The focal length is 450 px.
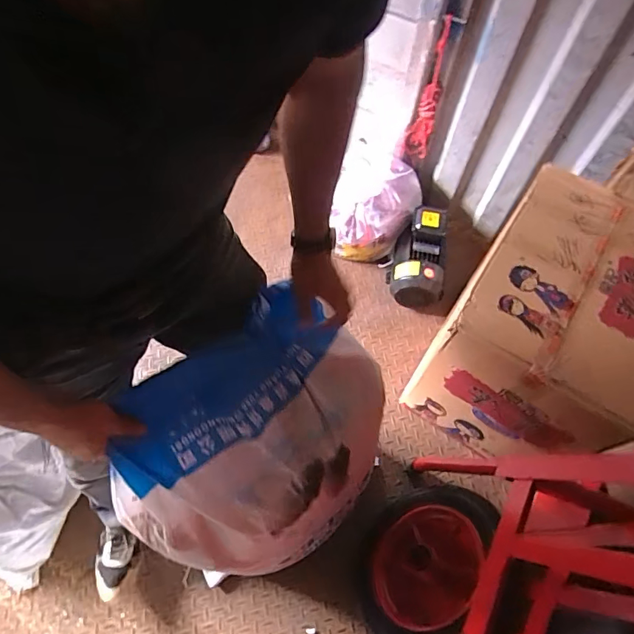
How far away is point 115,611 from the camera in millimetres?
1090

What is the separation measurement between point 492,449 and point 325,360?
66.2cm

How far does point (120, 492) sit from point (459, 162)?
135.4 cm

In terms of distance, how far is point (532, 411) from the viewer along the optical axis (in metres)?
0.931

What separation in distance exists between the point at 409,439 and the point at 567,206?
742mm

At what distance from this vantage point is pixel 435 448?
1308 millimetres

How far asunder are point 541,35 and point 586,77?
15.4 centimetres

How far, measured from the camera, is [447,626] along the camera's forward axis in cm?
92.4

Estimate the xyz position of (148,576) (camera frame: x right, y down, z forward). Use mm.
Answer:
(-420, 648, 1128)

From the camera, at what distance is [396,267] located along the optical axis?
142.0 cm

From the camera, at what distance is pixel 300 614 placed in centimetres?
109.9

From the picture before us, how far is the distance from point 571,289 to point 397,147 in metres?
0.801

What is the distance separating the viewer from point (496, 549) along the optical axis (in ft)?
2.270

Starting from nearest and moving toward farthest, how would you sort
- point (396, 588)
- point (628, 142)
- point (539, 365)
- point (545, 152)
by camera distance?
1. point (539, 365)
2. point (396, 588)
3. point (628, 142)
4. point (545, 152)

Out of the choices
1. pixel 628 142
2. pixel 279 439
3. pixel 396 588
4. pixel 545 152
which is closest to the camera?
pixel 279 439

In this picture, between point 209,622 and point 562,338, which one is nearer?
point 562,338

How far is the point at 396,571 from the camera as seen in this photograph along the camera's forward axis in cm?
105.2

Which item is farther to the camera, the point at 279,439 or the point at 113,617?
the point at 113,617

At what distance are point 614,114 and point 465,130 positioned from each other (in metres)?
0.391

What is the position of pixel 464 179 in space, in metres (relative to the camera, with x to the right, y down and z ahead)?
(0.497, -0.464, 1.523)

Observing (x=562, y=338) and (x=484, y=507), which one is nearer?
(x=562, y=338)

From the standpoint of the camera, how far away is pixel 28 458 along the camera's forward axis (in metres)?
1.073

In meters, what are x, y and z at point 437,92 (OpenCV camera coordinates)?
(0.348, -0.650, 1.309)
